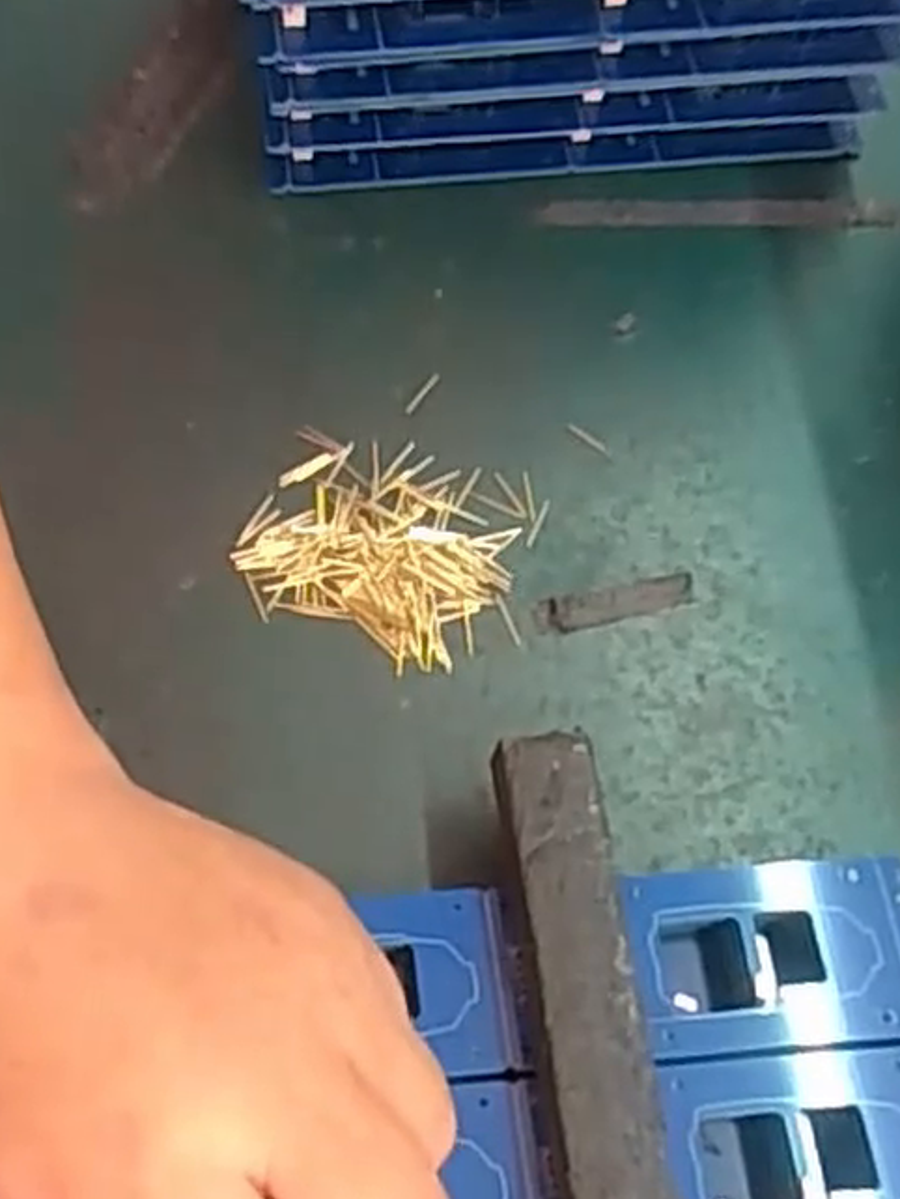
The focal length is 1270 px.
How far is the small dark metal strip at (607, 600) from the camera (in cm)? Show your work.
Opposite edges: (541, 620), (693, 587)
Real size ~ 4.2 cm
Size in pixels = sqrt((693 - 541)**2 + (620 - 587)**2) = 156 px
Depth = focal length * real size / size in pixels = 1270 * 4.2 / 156 = 34.2 cm
